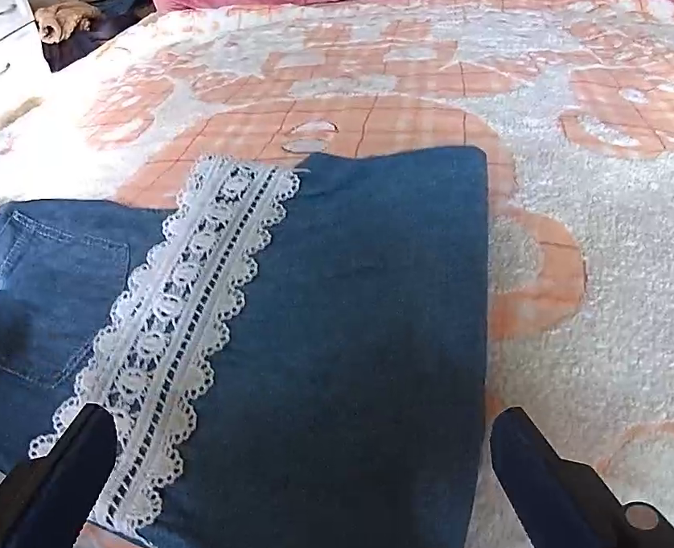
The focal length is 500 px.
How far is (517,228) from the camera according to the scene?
0.829 ft

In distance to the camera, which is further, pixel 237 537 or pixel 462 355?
pixel 462 355

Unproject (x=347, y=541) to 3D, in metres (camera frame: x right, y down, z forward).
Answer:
(0.004, 0.089, 0.147)

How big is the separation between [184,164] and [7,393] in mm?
236

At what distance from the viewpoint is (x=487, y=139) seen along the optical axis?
0.329 metres

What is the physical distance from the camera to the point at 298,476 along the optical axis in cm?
16.6

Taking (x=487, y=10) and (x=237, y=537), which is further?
(x=487, y=10)

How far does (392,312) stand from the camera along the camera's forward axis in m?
0.208

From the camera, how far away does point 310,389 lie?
7.50 inches

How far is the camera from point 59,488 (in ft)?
0.245

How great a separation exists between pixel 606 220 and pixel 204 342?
220mm

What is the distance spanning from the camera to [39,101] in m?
0.681

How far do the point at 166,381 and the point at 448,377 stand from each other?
118mm

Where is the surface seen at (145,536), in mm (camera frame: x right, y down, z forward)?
(-71, 99, 156)

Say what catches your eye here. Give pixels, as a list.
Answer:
- white lace strip (188,303)

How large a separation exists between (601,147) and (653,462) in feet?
0.753

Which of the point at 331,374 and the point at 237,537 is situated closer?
the point at 237,537

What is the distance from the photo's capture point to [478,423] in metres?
0.167
